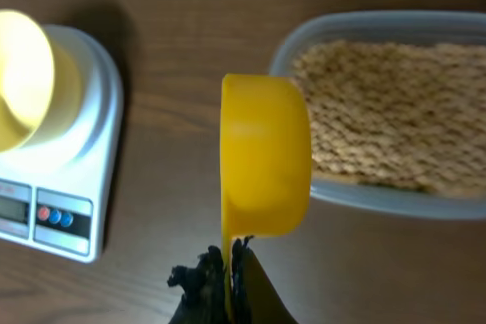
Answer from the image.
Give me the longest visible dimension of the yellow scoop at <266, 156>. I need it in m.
Somewhere around 0.051 metres.
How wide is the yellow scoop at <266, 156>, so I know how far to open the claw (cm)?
Probably around 2.8 centimetres.
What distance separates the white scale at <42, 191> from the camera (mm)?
Looks like 317 millimetres.
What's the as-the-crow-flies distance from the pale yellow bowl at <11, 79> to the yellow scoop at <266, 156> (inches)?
Looks like 11.7 inches.
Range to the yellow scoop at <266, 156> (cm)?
I'd estimate 9.6 centimetres.
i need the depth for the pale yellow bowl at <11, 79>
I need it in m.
Depth: 0.298 metres.
